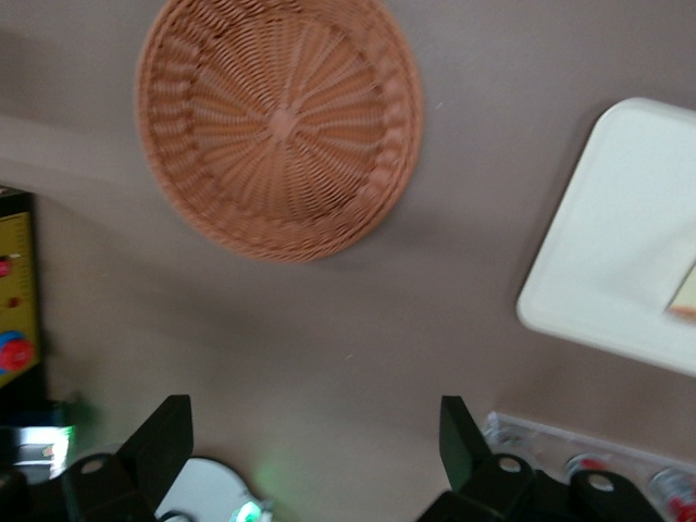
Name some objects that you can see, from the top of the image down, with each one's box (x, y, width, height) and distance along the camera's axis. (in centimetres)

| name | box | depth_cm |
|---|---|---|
| brown wicker basket | [137, 0, 285, 261] | 46.5 |
| white cutting board | [518, 99, 178, 276] | 46.8 |
| yellow black control box | [0, 186, 41, 202] | 56.0 |

